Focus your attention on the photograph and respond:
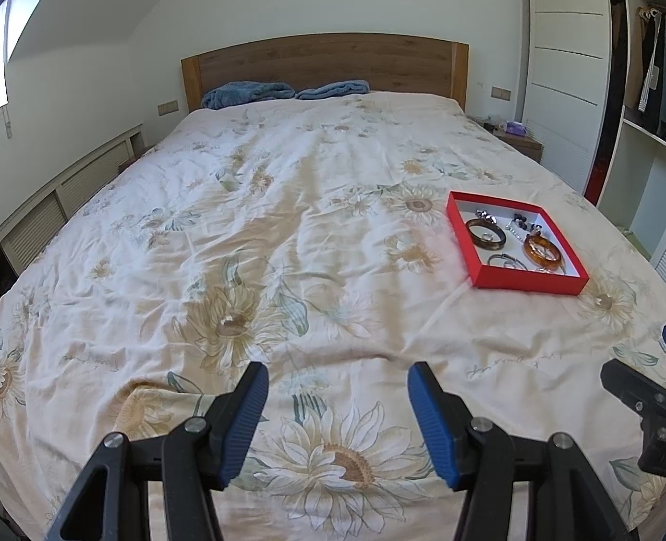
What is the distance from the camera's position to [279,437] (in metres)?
0.219

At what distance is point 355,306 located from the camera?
348mm

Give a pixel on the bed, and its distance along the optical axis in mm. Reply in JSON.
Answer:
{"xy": [295, 255], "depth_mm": 432}

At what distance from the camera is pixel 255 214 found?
0.484 meters

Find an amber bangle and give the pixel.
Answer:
(542,253)

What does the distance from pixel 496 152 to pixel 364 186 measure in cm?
61.1

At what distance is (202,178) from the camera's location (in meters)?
0.710

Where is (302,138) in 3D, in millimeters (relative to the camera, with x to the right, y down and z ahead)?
(-101, -439, 904)

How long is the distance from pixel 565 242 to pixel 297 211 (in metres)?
0.480

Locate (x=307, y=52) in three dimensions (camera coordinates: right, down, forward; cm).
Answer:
(-16.7, -136.1, 146.5)

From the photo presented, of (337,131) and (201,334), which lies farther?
(337,131)

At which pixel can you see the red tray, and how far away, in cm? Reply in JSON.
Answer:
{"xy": [528, 284], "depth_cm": 34.3}

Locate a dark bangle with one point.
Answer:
(487, 235)

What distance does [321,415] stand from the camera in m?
0.237

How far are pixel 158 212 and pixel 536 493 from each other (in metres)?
0.736

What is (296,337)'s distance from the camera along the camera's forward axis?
31.1cm

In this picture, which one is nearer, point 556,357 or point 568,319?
point 556,357

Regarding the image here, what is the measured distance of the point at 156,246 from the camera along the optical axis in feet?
1.440

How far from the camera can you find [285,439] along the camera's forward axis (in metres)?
0.217

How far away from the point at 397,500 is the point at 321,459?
7.0cm

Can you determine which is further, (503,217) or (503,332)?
(503,217)
